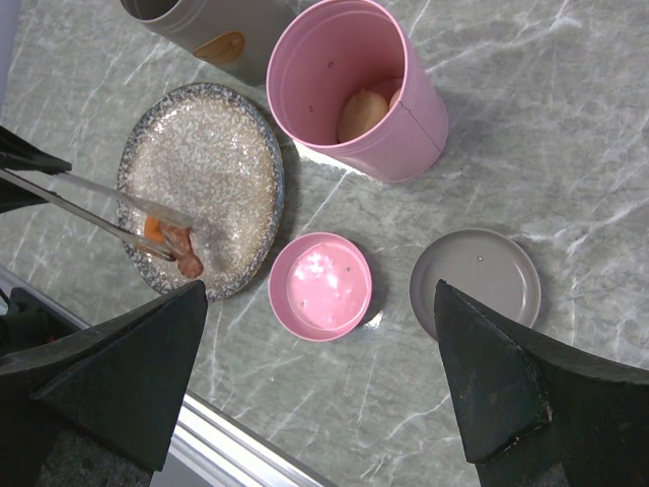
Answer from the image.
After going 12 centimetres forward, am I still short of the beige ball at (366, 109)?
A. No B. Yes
B.
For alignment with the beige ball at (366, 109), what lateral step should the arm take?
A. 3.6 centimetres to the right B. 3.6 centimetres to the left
A.
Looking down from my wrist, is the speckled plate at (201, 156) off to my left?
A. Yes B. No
A.
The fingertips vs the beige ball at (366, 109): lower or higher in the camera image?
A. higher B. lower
B.
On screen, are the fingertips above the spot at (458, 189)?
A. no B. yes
A.
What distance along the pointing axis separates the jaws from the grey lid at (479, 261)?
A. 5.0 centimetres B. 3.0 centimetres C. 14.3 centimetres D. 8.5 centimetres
C.
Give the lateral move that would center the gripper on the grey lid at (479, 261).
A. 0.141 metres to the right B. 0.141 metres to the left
A.
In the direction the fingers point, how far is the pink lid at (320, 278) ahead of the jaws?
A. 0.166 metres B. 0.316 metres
A.
